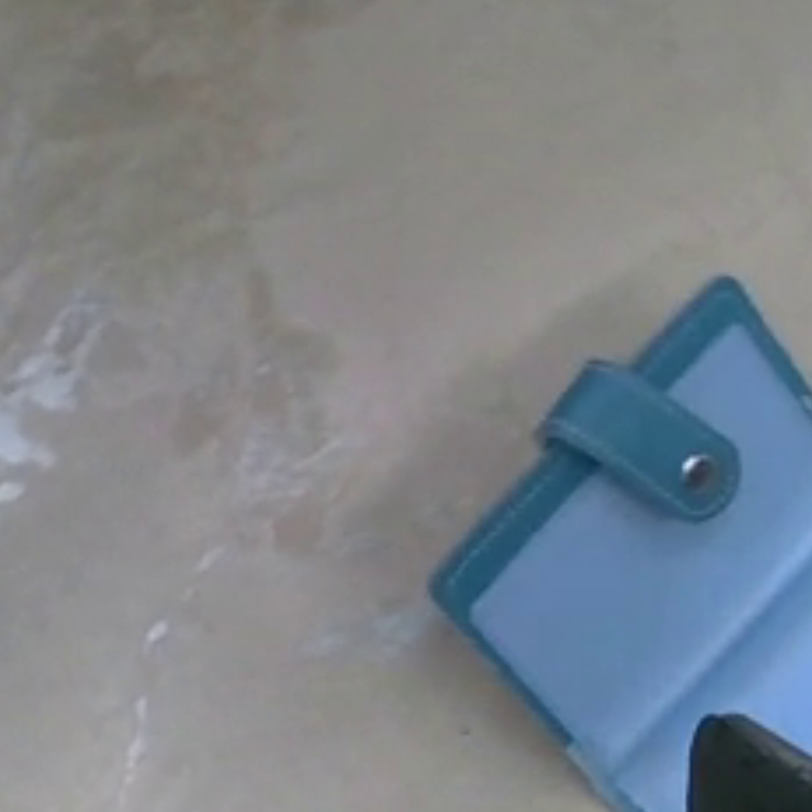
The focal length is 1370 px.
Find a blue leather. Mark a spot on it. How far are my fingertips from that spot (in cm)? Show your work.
Where the fingertips would meet: pixel (285, 745), depth ≈ 14.8 cm
Blue leather: pixel (617, 418), depth ≈ 30.8 cm
Ahead = object depth - fingertip depth = 30.8 - 14.8 = 16.0 cm
Right of the fingertips ≈ 6.6 cm
Down from the fingertips ≈ -4.7 cm
Total distance = sqrt(ahead^2 + right^2 + down^2) = sqrt(16.0^2 + 6.6^2 + (-4.7)^2) = 17.9 cm
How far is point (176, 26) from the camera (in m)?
0.366
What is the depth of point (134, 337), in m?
0.355
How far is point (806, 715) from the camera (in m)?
0.328
